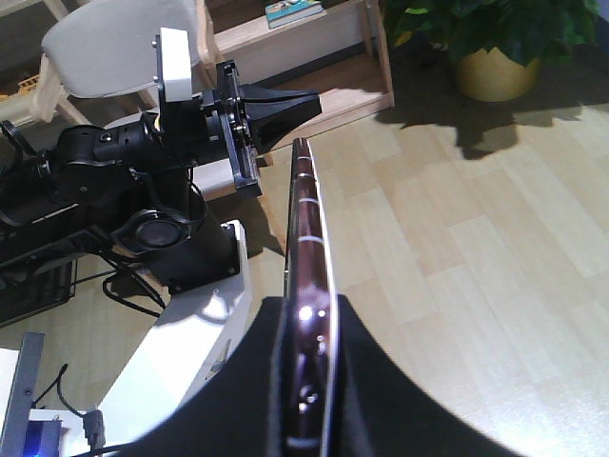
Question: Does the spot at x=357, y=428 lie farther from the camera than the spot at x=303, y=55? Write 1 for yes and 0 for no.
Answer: 0

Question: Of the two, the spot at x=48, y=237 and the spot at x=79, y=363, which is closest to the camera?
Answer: The spot at x=48, y=237 is nearer.

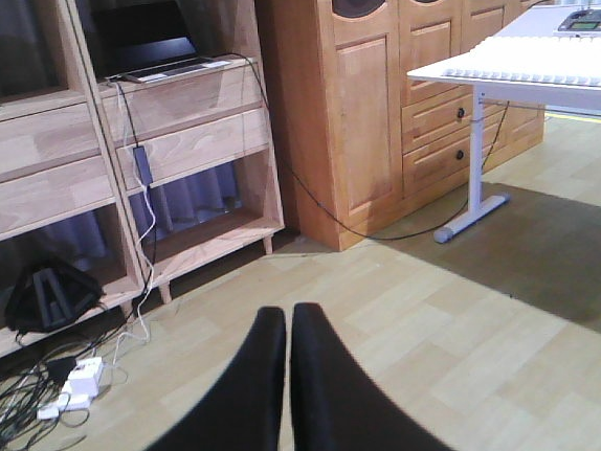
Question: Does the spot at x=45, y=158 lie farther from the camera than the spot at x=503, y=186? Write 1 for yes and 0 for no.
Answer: 0

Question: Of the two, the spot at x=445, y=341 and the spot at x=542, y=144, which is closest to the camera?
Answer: The spot at x=445, y=341 is nearer.

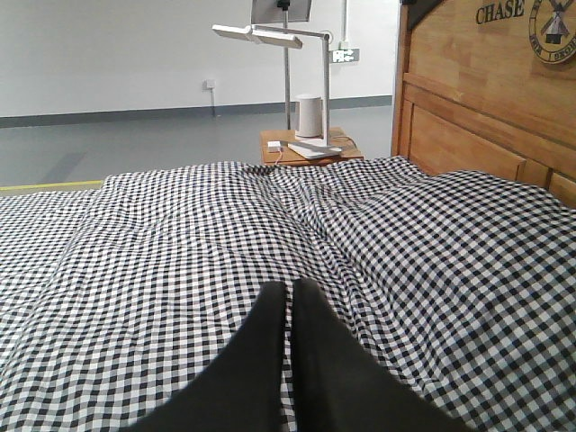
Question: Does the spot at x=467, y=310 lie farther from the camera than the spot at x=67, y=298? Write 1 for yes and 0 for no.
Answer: 0

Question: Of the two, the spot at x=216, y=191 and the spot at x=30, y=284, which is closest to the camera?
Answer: The spot at x=30, y=284 is nearer.

